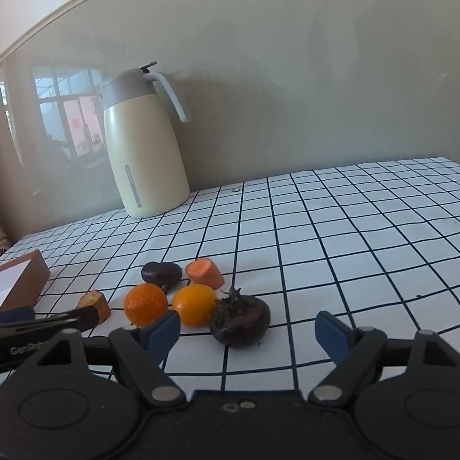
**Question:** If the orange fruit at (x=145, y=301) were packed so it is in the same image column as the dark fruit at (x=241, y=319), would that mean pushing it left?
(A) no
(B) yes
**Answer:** A

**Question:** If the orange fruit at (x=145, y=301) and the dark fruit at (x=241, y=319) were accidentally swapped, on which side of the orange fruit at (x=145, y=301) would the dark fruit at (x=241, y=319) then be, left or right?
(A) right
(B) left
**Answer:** B

